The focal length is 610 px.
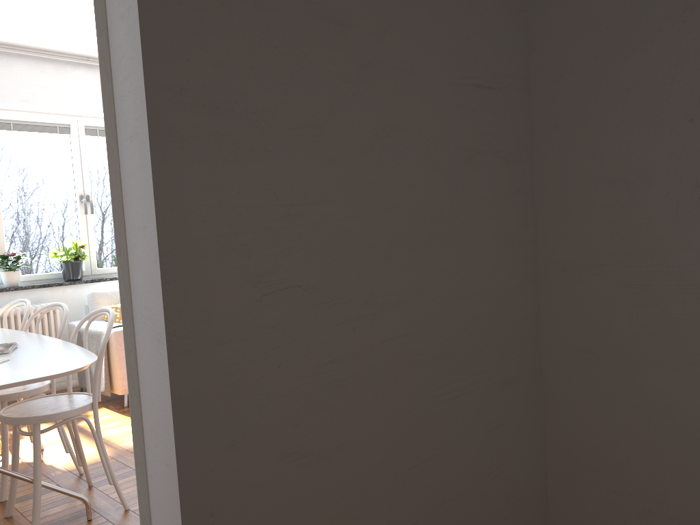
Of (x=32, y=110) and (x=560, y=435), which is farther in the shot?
(x=32, y=110)

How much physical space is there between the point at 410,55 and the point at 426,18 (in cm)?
11

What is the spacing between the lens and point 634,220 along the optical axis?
4.84ft

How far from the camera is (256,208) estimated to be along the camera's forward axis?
101cm

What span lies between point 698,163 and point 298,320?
0.98 metres

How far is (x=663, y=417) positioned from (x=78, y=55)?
17.9ft

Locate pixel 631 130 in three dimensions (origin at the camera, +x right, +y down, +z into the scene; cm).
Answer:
(68, -34, 146)

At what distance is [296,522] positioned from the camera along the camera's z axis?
1.07 meters

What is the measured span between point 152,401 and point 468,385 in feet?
2.53

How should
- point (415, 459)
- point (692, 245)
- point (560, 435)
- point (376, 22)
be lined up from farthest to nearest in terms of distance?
point (560, 435)
point (692, 245)
point (415, 459)
point (376, 22)

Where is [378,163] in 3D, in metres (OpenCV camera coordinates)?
(0.06, -0.22, 1.21)

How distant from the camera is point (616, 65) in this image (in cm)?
147

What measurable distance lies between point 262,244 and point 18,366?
1803 millimetres

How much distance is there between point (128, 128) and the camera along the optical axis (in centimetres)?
92

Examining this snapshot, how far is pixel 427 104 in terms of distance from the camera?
4.34 feet

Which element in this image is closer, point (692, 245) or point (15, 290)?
point (692, 245)

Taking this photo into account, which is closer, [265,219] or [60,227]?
[265,219]

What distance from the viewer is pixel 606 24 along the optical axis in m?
1.48

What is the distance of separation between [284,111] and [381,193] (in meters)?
0.27

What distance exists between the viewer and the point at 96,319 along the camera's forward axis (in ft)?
16.9

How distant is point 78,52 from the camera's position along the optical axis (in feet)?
17.2

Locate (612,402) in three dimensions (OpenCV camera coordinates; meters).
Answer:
(0.67, 0.33, 1.55)

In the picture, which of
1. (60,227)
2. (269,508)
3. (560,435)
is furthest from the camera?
(60,227)
